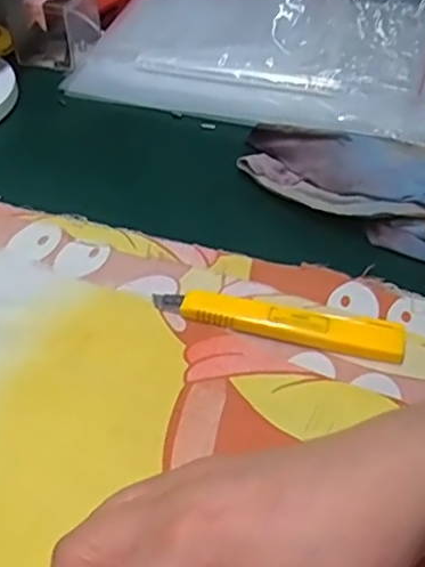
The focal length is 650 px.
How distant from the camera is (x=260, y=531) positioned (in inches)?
7.72

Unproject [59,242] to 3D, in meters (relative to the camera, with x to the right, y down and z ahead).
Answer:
(-0.089, -0.024, 0.381)

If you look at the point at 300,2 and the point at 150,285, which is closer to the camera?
the point at 150,285

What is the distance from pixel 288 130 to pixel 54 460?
27.4cm

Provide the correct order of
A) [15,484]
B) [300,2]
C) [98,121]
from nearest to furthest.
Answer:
[15,484] < [98,121] < [300,2]

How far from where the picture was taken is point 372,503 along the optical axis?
20.5 centimetres

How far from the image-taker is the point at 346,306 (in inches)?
13.83

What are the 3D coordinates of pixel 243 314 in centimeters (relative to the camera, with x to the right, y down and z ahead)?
(1.6, 1.6, 33.2)

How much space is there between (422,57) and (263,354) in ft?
0.988

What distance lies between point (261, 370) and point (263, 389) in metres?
0.012

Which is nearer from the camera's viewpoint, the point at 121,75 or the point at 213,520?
the point at 213,520

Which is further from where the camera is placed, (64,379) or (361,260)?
(361,260)

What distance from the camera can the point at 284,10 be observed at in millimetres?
536

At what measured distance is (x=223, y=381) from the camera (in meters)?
0.313

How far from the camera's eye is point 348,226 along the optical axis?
15.28 inches

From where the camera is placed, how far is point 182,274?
1.196ft

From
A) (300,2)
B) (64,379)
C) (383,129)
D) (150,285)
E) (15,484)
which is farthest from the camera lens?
(300,2)

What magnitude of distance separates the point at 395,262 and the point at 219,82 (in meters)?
0.217

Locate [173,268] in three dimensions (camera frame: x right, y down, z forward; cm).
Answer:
(-2.2, -0.8, 36.9)

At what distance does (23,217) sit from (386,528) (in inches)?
11.12

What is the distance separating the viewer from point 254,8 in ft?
1.783

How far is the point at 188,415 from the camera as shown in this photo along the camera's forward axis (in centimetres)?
30.0

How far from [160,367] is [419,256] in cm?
16.5
